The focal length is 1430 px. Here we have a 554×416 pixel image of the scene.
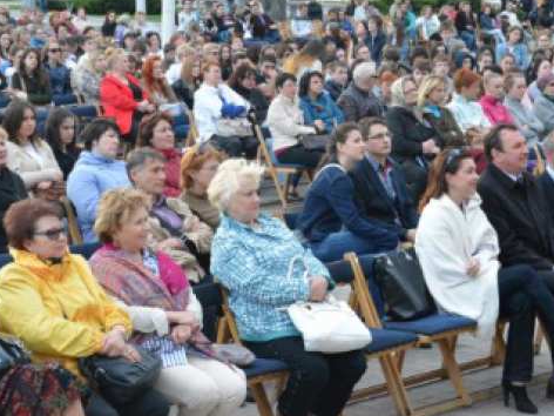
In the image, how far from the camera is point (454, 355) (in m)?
8.89

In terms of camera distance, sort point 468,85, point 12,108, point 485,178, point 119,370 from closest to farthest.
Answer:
point 119,370
point 485,178
point 12,108
point 468,85

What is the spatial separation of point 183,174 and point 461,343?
7.45 feet

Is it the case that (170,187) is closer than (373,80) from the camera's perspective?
Yes

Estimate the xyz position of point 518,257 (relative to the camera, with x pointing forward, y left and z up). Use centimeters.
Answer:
(838, -141, -29)

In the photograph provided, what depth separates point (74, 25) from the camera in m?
26.3

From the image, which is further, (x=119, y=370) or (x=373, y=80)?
(x=373, y=80)

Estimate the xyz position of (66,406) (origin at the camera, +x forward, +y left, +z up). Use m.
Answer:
(5.99, 0.87, -0.82)

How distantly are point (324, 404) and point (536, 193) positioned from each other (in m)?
2.20

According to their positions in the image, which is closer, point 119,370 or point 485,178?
point 119,370

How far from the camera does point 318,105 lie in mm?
14360

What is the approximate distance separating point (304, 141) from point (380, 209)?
4294 millimetres

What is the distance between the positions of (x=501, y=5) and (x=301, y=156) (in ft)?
67.3

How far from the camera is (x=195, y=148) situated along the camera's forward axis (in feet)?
28.9

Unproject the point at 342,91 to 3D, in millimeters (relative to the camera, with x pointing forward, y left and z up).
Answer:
(15733, -717, 1285)

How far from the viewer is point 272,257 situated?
292 inches

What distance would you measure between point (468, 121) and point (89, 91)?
4756 mm

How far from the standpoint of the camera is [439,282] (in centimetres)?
817

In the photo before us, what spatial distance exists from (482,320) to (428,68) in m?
9.36

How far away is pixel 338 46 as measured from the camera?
2233cm

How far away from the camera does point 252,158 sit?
15.1 m

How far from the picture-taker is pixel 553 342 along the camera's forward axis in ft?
26.5

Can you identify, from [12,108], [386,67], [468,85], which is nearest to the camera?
[12,108]
